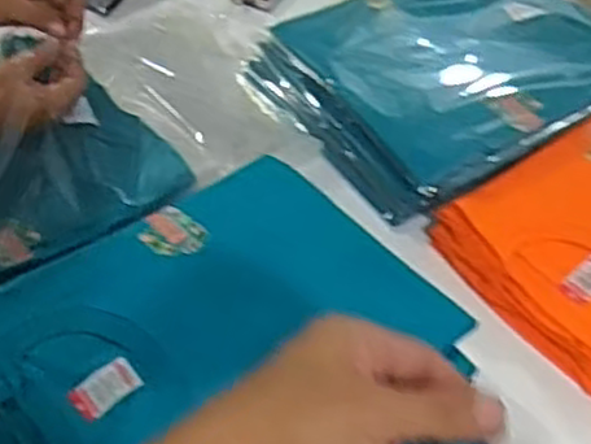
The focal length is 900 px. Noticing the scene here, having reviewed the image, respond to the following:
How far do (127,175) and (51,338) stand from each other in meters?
0.210

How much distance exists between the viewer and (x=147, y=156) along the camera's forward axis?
0.912 m

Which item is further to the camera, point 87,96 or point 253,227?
point 87,96

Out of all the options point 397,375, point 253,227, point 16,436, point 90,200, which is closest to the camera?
point 397,375

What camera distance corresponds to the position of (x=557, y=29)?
0.975 meters

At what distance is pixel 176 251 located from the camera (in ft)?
2.538

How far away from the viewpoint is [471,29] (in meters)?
0.982

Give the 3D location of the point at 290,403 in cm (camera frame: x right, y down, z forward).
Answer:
(-0.2, 7.0, 34.5)

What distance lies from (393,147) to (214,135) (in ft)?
0.672

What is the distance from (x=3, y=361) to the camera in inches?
27.80

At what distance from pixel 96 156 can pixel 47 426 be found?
0.292 meters

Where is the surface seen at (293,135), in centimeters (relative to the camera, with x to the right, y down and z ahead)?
(-0.2, -9.2, 96.5)

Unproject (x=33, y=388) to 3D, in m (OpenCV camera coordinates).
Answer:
(-0.206, 0.131, 0.705)

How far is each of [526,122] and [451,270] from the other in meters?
0.172

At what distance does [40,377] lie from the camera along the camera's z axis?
0.708m

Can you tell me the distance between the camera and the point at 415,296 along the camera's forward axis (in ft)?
2.447

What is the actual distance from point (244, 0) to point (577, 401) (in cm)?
65.2

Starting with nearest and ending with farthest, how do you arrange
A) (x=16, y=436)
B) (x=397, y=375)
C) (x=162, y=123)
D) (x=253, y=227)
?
(x=397, y=375) < (x=16, y=436) < (x=253, y=227) < (x=162, y=123)

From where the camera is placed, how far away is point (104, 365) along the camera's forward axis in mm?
716

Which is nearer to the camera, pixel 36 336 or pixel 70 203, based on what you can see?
pixel 36 336

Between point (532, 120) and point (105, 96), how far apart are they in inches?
17.83

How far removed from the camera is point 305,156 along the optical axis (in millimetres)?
943

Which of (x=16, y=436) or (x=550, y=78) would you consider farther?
(x=550, y=78)
